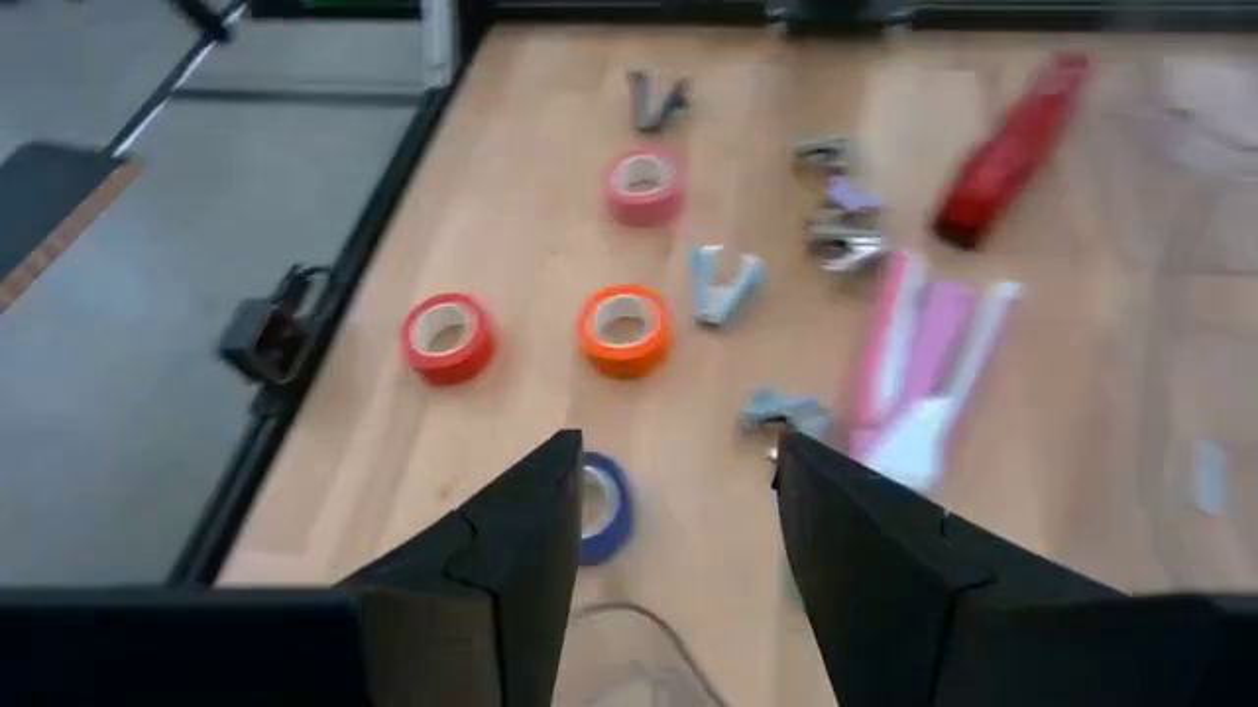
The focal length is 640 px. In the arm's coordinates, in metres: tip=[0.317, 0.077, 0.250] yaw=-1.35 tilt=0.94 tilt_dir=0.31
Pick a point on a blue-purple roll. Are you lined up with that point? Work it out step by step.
Blue-purple roll: at (602, 499)
Where the gripper would land if lowered straight down: (705, 659)
Error right in the picture ≈ -0.056 m
Error up in the picture ≈ 0.086 m
Picture right, in the arm's axes = (cos(yaw), sin(yaw)) = (cos(-1.35), sin(-1.35)) = (0.219, -0.976)
Picture up, in the arm's axes = (-sin(yaw), cos(yaw)) = (0.976, 0.219)
Move = error right × picture right + error up × picture up = -0.056 × (0.219, -0.976) + 0.086 × (0.976, 0.219) = (0.072, 0.073) m
Target = tip + move = (0.317, 0.077) + (0.072, 0.073) = (0.389, 0.150) m
Distance to move = √(0.072² + 0.073²) = 0.103 m
Lined up (within 0.02 m)? 0.103 ≥ 0.02, so no
